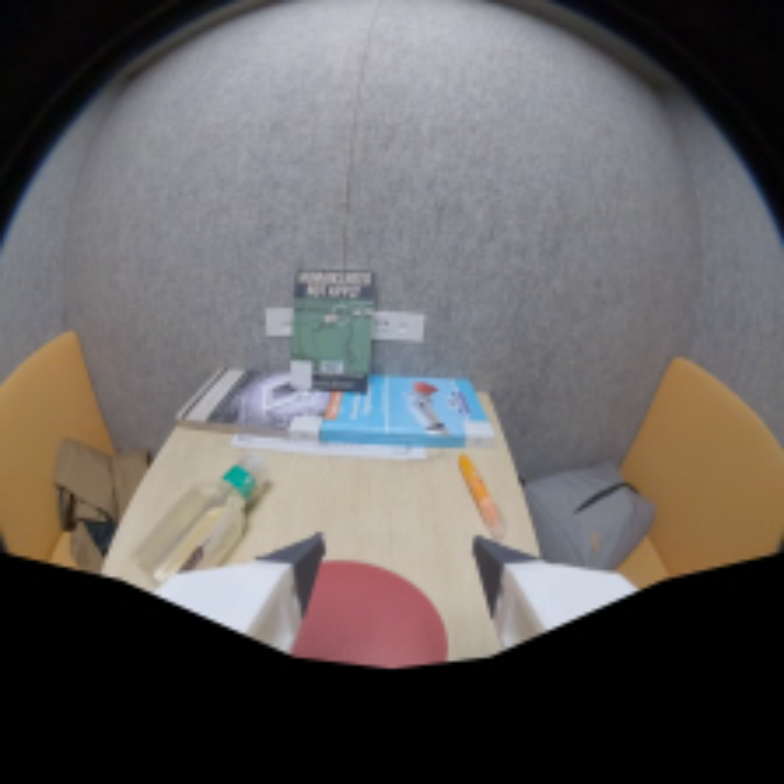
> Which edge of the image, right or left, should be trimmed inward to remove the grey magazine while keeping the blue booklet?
left
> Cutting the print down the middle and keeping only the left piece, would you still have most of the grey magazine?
yes
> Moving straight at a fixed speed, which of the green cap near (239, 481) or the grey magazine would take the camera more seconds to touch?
the grey magazine
